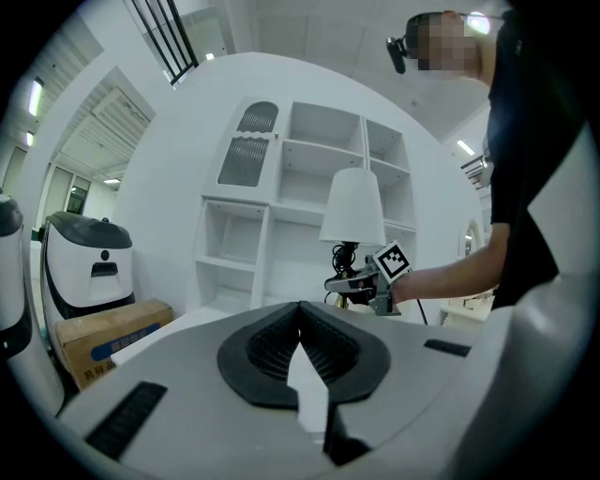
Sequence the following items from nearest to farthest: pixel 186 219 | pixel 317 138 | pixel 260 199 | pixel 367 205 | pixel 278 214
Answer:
pixel 367 205, pixel 260 199, pixel 278 214, pixel 186 219, pixel 317 138

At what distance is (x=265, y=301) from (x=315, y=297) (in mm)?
275

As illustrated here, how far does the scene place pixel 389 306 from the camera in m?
0.25

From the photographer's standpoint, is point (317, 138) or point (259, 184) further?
point (317, 138)

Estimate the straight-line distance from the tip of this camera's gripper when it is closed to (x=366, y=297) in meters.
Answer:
0.24

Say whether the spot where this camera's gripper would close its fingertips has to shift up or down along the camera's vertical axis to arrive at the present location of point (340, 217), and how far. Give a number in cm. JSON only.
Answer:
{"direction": "up", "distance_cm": 9.6}

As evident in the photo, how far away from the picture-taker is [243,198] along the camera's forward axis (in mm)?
515

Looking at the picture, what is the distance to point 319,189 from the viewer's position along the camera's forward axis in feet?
2.65

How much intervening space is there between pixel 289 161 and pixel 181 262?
2.871 ft

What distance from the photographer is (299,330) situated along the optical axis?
0.323 ft

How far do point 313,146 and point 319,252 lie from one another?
1.788ft

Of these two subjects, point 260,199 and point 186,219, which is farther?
point 186,219

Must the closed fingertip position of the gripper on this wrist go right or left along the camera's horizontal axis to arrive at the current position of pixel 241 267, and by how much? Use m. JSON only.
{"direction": "left", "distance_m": 0.230}

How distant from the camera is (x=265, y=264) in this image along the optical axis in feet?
2.01

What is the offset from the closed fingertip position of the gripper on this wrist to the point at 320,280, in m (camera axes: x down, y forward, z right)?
(0.187, 0.660, 0.105)

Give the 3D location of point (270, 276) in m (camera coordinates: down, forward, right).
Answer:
(0.210, 0.756, -0.163)

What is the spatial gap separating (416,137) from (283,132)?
1410 millimetres

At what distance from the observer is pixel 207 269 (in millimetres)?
583

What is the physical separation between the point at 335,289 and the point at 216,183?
587 mm

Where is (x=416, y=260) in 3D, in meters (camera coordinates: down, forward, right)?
(0.108, 0.569, 0.566)

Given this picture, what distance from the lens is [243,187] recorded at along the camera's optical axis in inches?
20.47

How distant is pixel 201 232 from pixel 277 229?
0.39 metres

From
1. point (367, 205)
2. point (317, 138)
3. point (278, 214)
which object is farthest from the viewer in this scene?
point (317, 138)

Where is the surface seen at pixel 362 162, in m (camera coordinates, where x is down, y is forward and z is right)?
(-0.365, 0.606, 0.301)

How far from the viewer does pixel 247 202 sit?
521 mm

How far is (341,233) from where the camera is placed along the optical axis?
0.891ft

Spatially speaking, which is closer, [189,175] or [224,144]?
[224,144]
